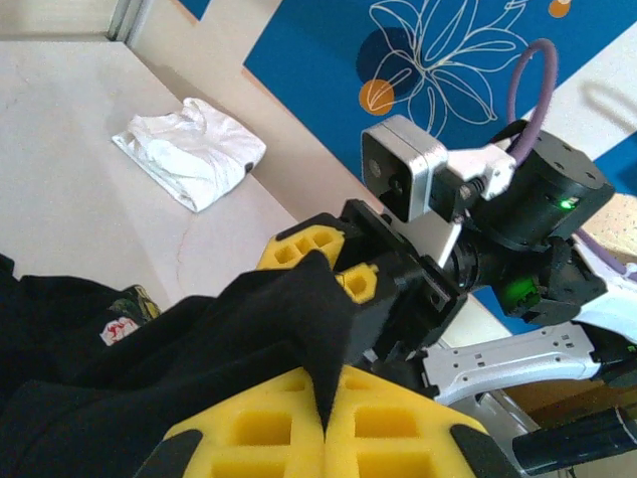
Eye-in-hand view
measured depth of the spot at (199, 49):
75.1 centimeters
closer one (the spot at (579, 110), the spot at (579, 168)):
the spot at (579, 168)
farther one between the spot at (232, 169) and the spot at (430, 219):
the spot at (232, 169)
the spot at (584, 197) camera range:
23.2 centimeters
